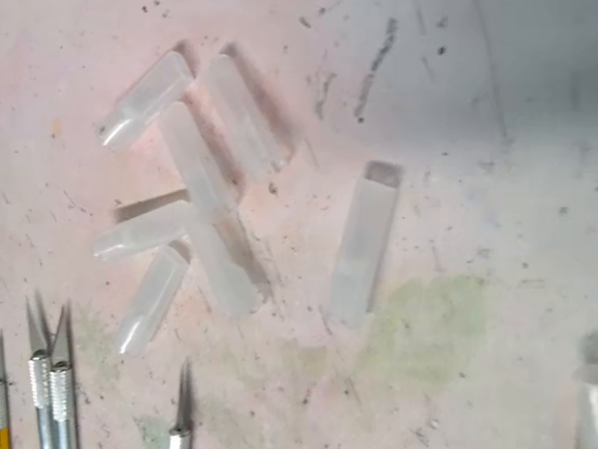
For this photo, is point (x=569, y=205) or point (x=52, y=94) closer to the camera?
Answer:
point (x=569, y=205)
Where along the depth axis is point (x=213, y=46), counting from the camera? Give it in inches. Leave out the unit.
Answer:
7.9
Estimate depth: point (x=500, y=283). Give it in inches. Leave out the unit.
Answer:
6.1
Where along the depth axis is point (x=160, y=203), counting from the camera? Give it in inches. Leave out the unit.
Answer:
8.7
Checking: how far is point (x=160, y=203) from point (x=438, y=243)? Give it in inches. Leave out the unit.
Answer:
4.3
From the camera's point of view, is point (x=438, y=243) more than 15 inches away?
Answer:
No
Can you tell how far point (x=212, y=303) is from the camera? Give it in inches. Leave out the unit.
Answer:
8.4
